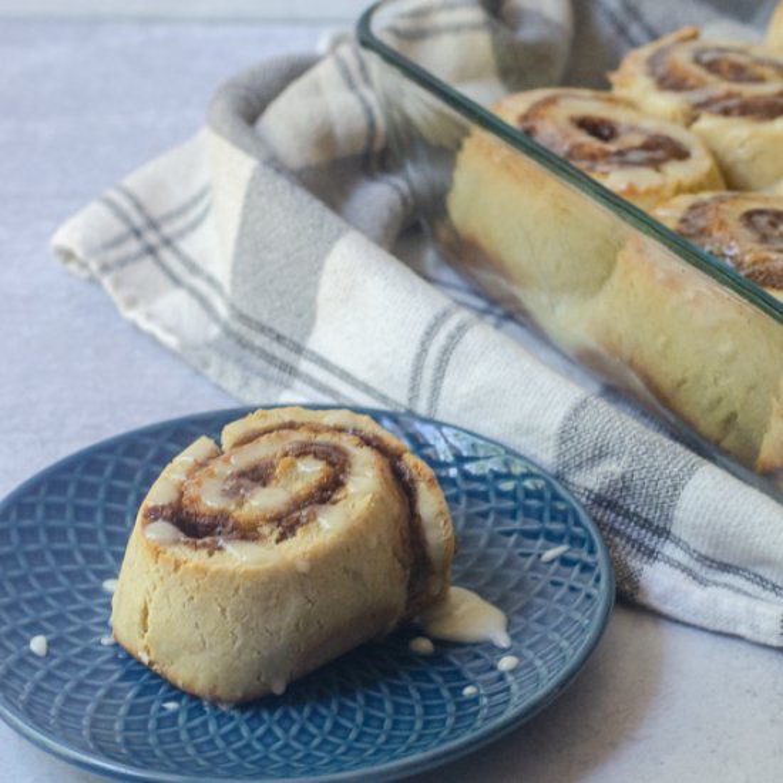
how long the cinnamon roll at (278,553) is? Reply in plain English. The physical length of the cinnamon roll at (278,553) comes to roughly 83 mm.
What distance is the cinnamon roll at (278,553) from the camera at? Reply in plain English. The distance from the camera to the cinnamon roll at (278,553) is 562 mm.
